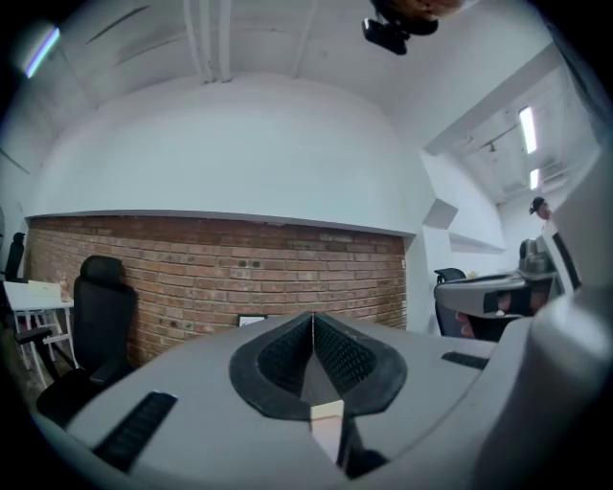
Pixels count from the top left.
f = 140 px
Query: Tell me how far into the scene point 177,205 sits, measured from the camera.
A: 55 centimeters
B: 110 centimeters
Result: A: 55 centimeters
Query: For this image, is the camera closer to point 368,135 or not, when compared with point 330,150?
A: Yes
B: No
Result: B: No
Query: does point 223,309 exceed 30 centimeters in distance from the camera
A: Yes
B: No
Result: A: Yes
